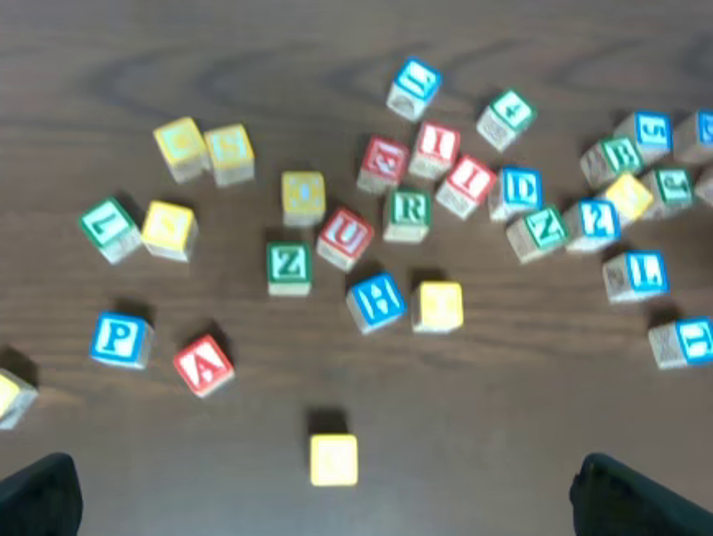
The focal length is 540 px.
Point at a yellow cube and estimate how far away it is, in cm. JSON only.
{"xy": [335, 446], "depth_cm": 34.6}
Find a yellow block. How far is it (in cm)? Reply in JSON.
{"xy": [225, 138], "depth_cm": 39.3}
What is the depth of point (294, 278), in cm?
37.2
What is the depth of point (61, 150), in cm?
41.1
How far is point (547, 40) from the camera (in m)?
0.482
